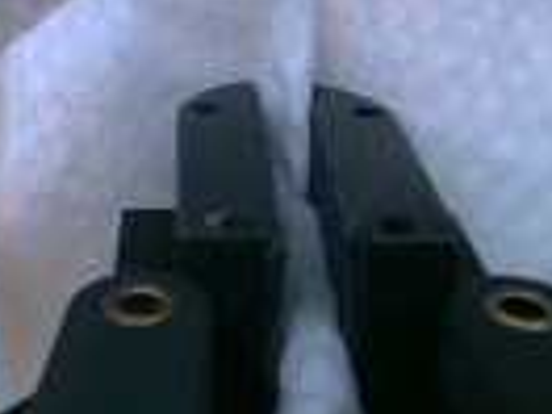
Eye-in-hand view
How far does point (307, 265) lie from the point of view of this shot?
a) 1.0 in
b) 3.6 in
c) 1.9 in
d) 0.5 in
b
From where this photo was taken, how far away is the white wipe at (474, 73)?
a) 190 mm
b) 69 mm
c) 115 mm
c
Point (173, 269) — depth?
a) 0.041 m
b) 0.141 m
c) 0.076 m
c
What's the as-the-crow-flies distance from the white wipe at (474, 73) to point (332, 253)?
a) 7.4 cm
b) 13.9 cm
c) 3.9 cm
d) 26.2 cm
c
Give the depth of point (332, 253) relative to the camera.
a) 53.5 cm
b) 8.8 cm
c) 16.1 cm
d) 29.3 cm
b
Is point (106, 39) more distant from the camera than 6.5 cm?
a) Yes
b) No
a
